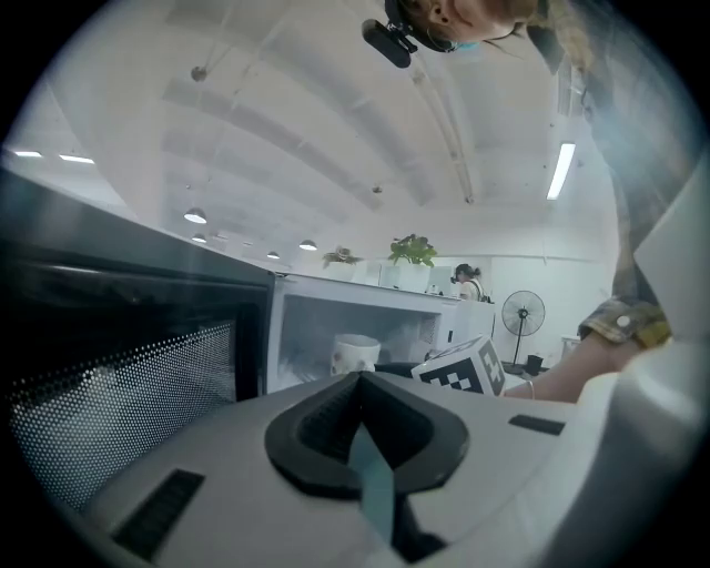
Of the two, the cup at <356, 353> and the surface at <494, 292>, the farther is the surface at <494, 292>.
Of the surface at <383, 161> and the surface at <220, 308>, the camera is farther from the surface at <383, 161>.
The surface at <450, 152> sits 1.98 meters from the camera.
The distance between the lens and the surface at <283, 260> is 5.53 meters.
